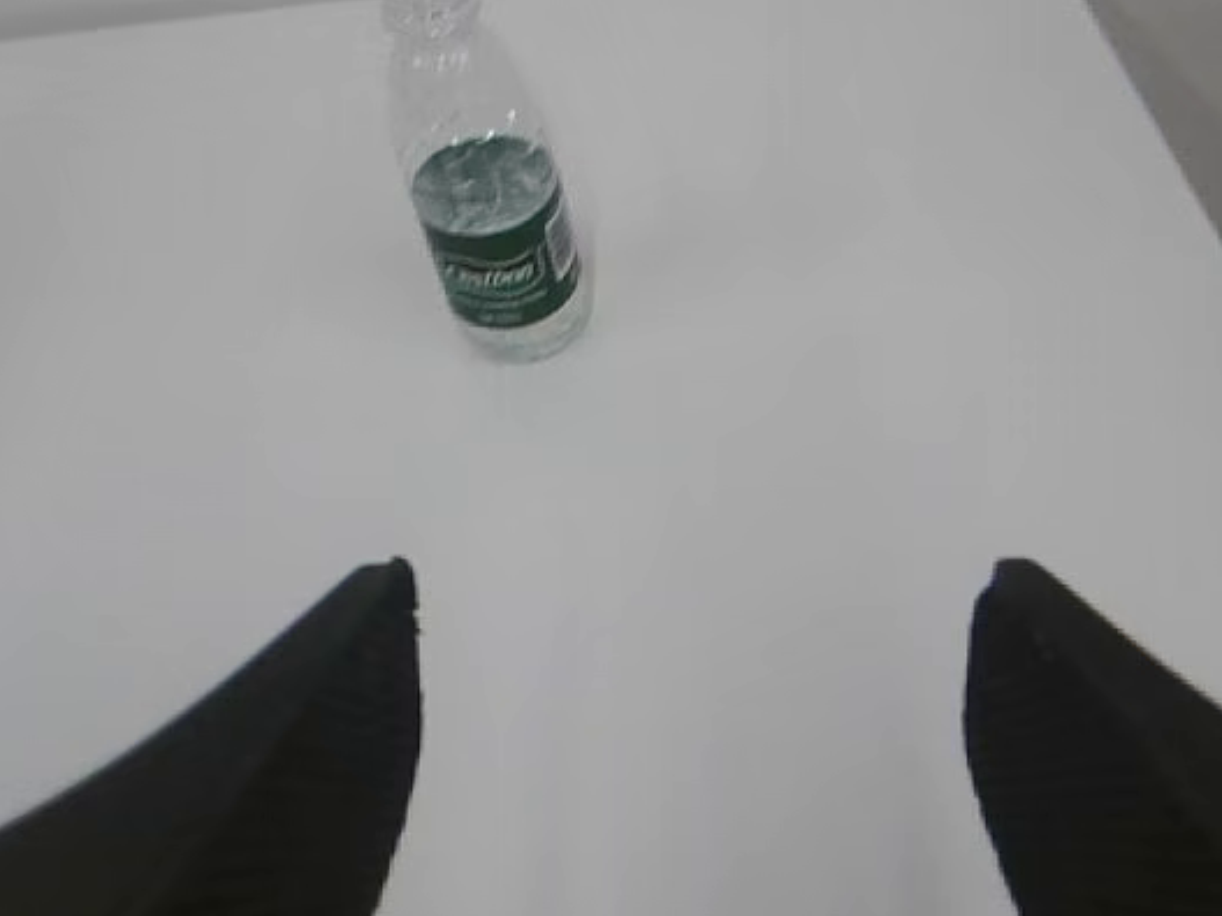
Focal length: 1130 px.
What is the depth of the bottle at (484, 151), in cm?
41.8
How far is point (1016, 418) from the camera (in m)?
0.45
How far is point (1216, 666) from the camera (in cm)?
37.3
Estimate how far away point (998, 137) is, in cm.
56.5
